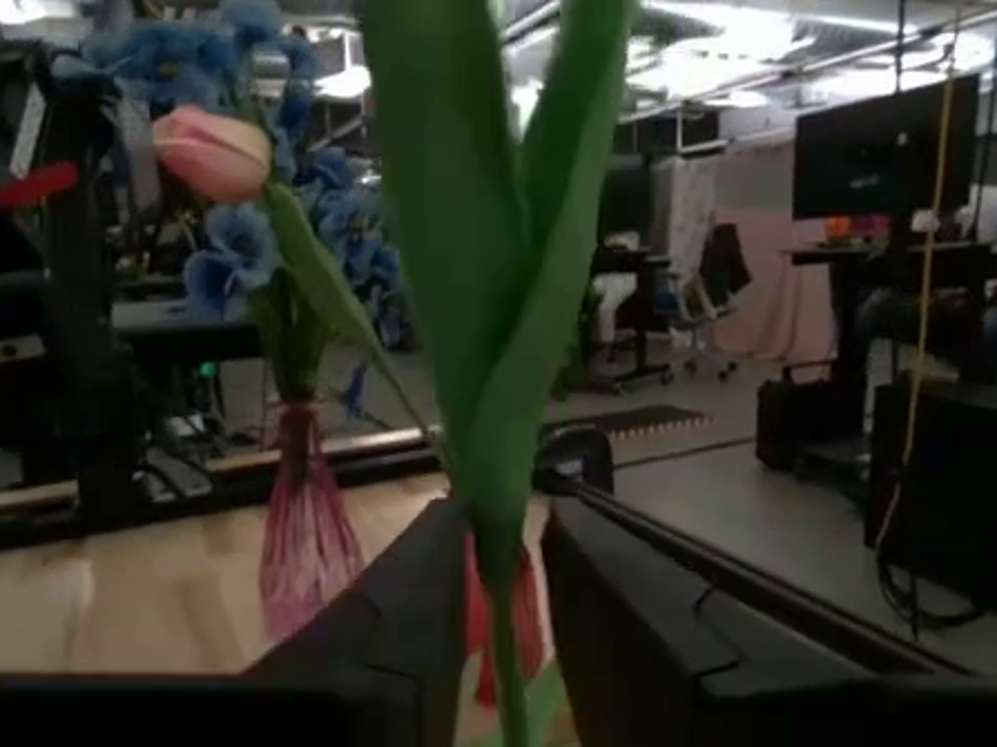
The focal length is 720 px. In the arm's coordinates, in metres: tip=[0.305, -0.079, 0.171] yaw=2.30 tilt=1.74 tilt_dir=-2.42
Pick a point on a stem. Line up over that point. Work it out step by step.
Stem: at (500, 585)
Spot straight below the gripper: (510, 526)
Gap right in the picture ≈ -0.002 m
Gap up in the picture ≈ 0.001 m
Picture right, in the arm's axes = (cos(yaw), sin(yaw)) = (cos(2.30), sin(2.30)) = (-0.666, 0.746)
Picture up, in the arm's axes = (-sin(yaw), cos(yaw)) = (-0.746, -0.666)
Move = gap right × picture right + gap up × picture up = -0.002 × (-0.666, 0.746) + 0.001 × (-0.746, -0.666) = (0.001, -0.002) m
New position = tip + move = (0.305, -0.079) + (0.001, -0.002) = (0.306, -0.081) m
Length of the move = √(0.001² + (-0.002)²) = 0.002 m
Already lined up (within 0.02 m)? 0.002 < 0.02, so yes
